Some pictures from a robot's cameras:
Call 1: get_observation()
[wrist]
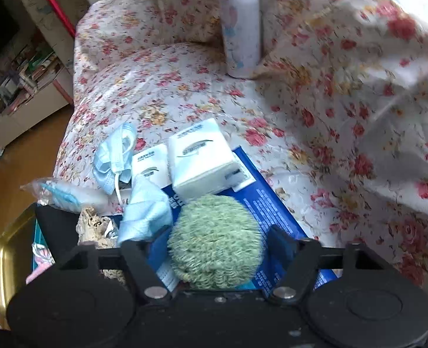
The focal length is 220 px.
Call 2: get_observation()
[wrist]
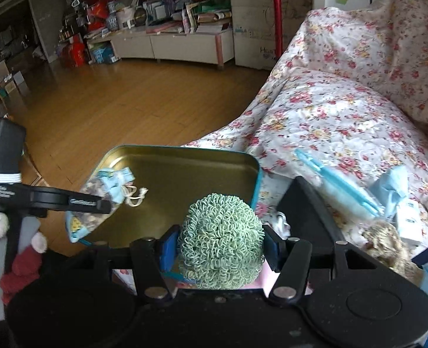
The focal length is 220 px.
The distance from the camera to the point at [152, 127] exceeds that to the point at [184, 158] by 79.7 centimeters.
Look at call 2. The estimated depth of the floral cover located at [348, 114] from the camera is 43.1 centimeters.
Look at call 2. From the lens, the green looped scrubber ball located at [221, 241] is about 11.1 centimeters away.
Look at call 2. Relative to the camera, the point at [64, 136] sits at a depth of 130.5 centimeters.
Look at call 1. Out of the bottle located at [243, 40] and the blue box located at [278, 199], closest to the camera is the blue box.
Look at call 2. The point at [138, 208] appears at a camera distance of 36.1 centimeters.
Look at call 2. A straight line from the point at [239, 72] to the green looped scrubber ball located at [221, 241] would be 166.8 centimeters long.
